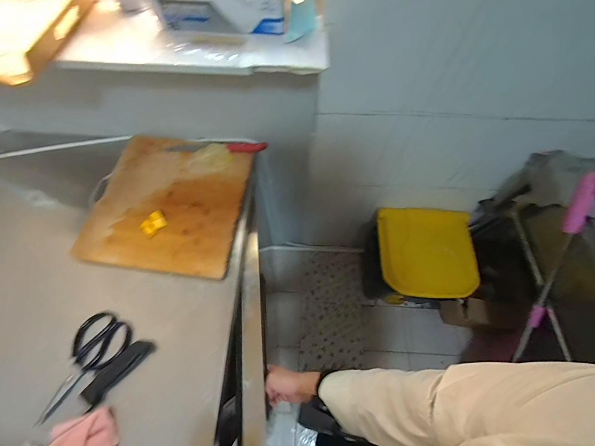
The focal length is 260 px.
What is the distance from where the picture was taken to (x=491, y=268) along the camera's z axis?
1.123m

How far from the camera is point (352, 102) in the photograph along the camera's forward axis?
0.797 m

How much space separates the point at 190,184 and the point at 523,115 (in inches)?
32.22

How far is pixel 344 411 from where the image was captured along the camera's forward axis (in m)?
0.405

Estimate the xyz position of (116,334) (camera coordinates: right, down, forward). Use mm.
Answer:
(-353, 218, 507)

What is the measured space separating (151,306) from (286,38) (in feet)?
1.890

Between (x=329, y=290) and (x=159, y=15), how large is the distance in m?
1.186

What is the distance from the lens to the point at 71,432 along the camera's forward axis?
0.428 m

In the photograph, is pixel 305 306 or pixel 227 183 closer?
pixel 227 183

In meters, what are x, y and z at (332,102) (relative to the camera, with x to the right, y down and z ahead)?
(0.111, -0.389, 0.837)

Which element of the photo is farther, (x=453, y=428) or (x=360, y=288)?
(x=360, y=288)

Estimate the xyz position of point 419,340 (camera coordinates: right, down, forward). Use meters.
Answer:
(0.566, 0.548, 1.210)

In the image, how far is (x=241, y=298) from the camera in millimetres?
600

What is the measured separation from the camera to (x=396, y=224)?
962mm

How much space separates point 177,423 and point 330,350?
0.846 metres

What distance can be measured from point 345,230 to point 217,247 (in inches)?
31.32

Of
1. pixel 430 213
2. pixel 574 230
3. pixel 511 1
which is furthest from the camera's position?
pixel 430 213

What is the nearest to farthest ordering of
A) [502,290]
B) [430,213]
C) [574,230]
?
1. [574,230]
2. [430,213]
3. [502,290]

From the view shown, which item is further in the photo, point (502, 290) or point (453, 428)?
point (502, 290)

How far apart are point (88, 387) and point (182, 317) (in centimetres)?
18.1

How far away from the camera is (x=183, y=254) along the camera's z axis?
0.573 metres

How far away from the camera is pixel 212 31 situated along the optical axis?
45.3 cm

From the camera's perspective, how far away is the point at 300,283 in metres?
1.300
